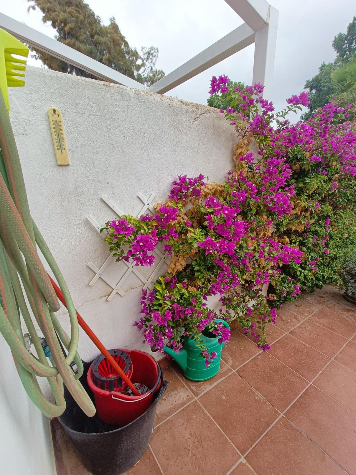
> For my lab report, what is the width of the wooden thermometer?
approximately 4.3 centimeters
> Not the length, the width: how wide is the red mop bucket at pixel column 125, row 403?
approximately 29.2 centimeters
> longest dimension the wooden thermometer
approximately 19.8 centimeters
> depth from camera for the wooden thermometer
approximately 81.6 centimeters
